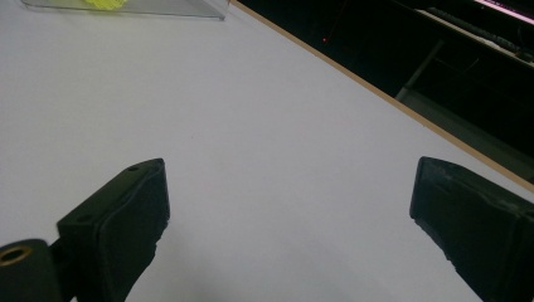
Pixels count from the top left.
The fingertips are 6.7 cm off the tabletop.
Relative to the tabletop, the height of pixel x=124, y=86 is 0.0 cm.
